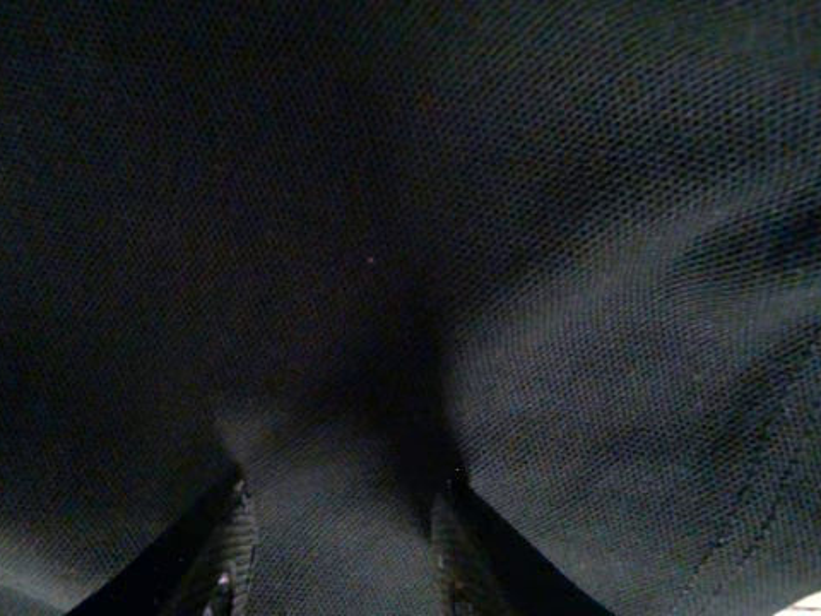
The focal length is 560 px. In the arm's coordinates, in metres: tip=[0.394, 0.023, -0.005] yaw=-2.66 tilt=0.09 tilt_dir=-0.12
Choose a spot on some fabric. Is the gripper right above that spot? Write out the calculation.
Fabric: at (342, 247)
Where the gripper would land: (340, 499)
Gap right in the picture ~ 0.000 m
Gap up in the picture ~ 0.046 m
Picture right, in the arm's axes = (cos(yaw), sin(yaw)) = (cos(-2.66), sin(-2.66)) = (-0.886, -0.463)
Picture up, in the arm's axes = (-sin(yaw), cos(yaw)) = (0.463, -0.886)
Move = gap right * picture right + gap up * picture up = 0.000 * (-0.886, -0.463) + 0.046 * (0.463, -0.886) = (0.021, -0.041) m
Target = tip + move = (0.394, 0.023) + (0.021, -0.041) = (0.415, -0.018) m
Length of the move = sqrt(0.021**2 + (-0.041)**2) = 0.046 m
Lined up (within 0.02 m)? 0.046 >= 0.02, so no
